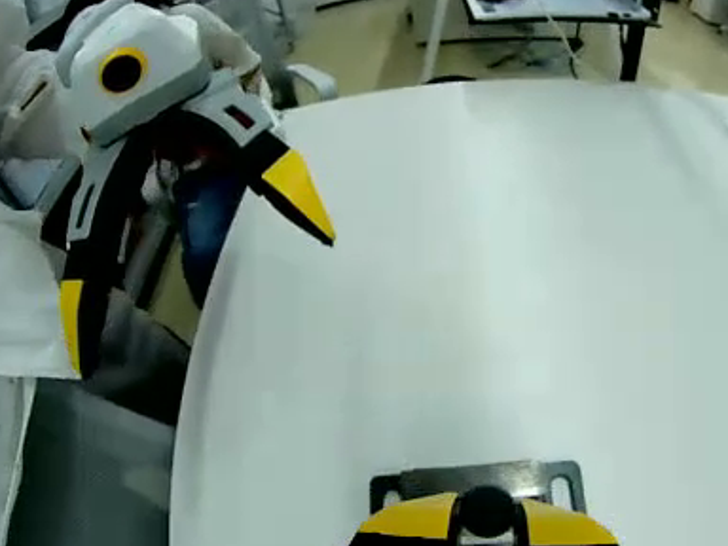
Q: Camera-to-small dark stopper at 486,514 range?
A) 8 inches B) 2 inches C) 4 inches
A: C)
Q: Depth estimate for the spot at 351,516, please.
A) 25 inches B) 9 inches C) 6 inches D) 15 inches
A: B)
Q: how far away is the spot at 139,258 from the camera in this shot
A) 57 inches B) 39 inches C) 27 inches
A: A)
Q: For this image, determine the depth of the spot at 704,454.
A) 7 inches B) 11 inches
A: A)
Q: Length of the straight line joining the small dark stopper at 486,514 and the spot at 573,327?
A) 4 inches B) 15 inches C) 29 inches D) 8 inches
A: D)
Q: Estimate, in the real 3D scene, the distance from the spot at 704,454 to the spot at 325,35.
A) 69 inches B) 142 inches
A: B)
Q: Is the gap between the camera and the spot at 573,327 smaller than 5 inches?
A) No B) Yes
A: A)
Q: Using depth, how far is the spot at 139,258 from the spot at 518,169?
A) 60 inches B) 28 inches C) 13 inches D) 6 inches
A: A)
